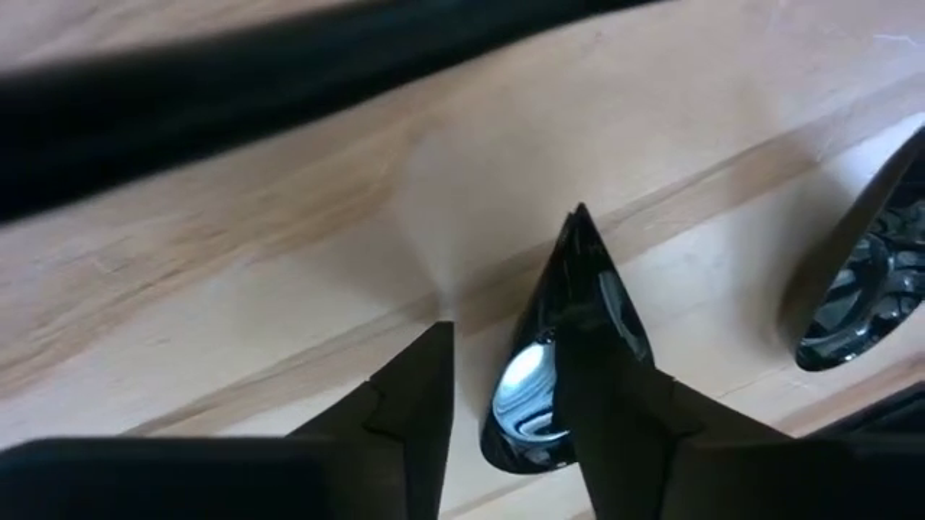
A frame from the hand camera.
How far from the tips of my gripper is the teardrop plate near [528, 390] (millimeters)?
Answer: 13
